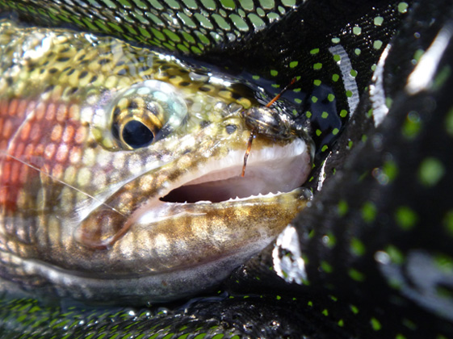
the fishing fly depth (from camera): 125 millimetres
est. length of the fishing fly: 28 millimetres
